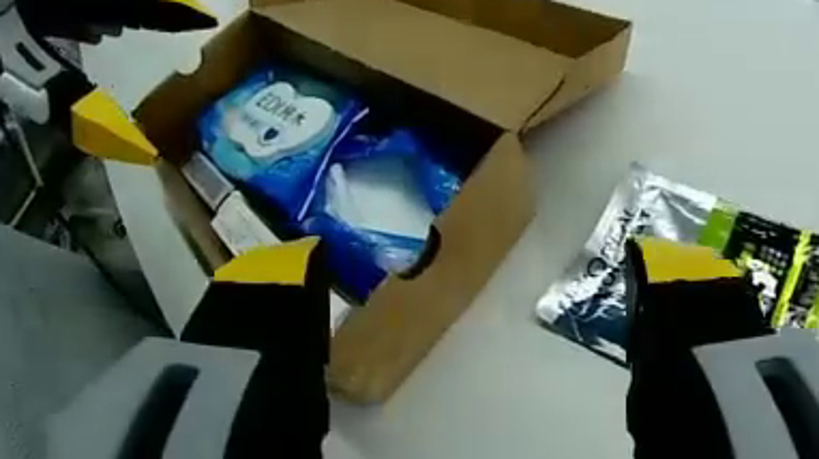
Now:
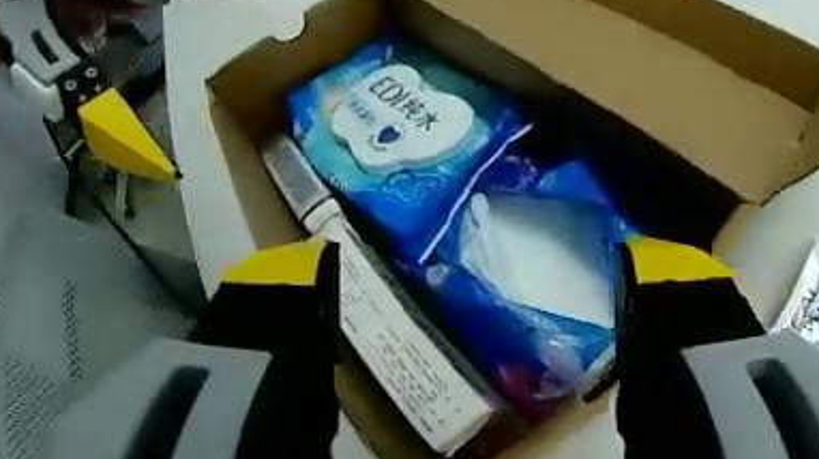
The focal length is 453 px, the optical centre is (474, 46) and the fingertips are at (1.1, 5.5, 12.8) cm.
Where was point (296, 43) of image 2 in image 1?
[197, 75]
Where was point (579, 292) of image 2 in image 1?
[407, 217]
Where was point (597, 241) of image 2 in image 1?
[417, 181]
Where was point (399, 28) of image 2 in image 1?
[276, 54]
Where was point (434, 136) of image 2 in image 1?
[303, 129]
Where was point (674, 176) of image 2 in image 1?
[465, 126]
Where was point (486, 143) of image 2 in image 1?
[338, 126]
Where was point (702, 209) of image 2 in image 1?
[483, 144]
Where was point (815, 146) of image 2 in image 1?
[577, 83]
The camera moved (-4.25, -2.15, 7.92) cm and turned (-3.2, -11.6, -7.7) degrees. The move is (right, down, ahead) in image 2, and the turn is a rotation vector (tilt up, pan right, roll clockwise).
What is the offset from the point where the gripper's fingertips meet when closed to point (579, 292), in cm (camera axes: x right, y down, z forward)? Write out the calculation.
In image 1: (407, 217)
Lens distortion: too large to triangulate
Depth by eye ≈ 15.8 cm
Right of the camera ≈ 4.2 cm
Down from the camera ≈ 9.9 cm
Offset = (right, down, depth) - fingertips = (4.2, 9.9, 15.8) - (1.1, 5.5, 12.8) = (3.1, 4.4, 3.0) cm
Would closing now pinch that exact spot? no
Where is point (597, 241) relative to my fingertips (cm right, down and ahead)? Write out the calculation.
In image 1: (417, 181)
Lens distortion: too large to triangulate
Depth by eye ≈ 17.4 cm
Right of the camera ≈ 5.2 cm
Down from the camera ≈ 8.3 cm
Offset = (right, down, depth) - fingertips = (5.2, 8.3, 17.4) - (1.1, 5.5, 12.8) = (4.1, 2.8, 4.6) cm
Would closing now pinch that exact spot? no
